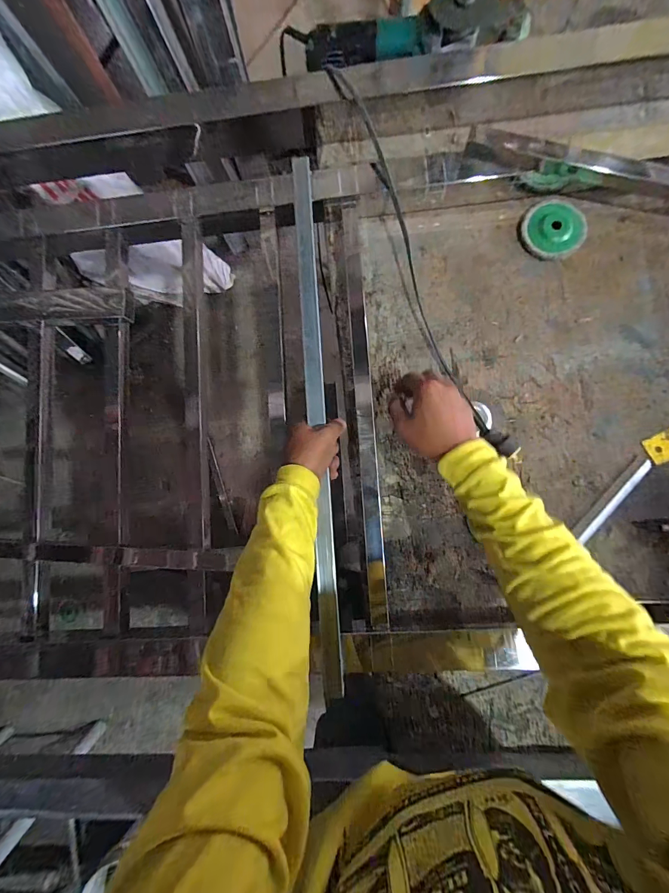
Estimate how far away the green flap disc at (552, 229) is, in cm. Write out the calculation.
Endpoints: (518, 229), (587, 229)
Actual span ≈ 10.8 cm
Apparent span = 587 − 518 = 69 px
Focal length ≈ 360 px
Distance from the camera = focal length × actual span ÷ apparent span = 360 × 10.8 ÷ 69 = 56.3 cm
